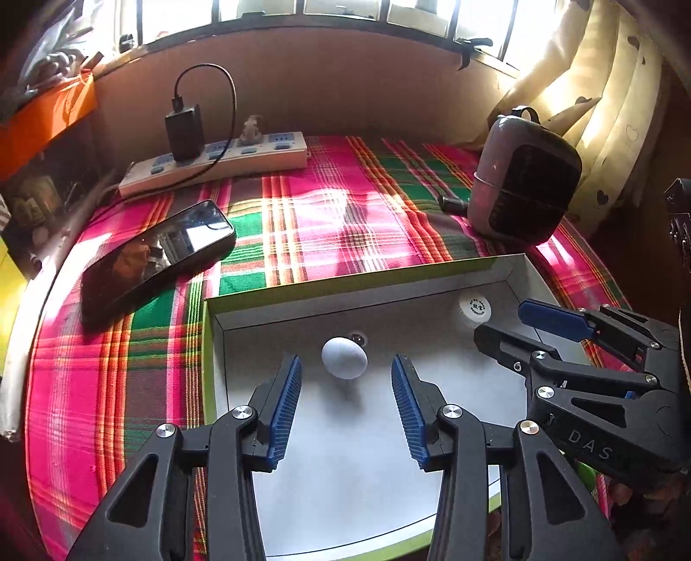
The surface at <320, 91> closer than 9 inches to the lens? (yes/no) -> no
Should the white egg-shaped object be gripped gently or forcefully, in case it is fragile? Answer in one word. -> Gently
I'd like to know the distance between the surface at <323, 489> and the small pale grey egg-shaped knob @ <344, 357>. -> approx. 2.9 inches
Give me the depth of the small pale grey egg-shaped knob @ <344, 357>. -> approx. 5.4 inches
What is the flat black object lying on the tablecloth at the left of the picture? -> A smartphone
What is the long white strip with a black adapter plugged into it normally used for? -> Supplying power to several plugs
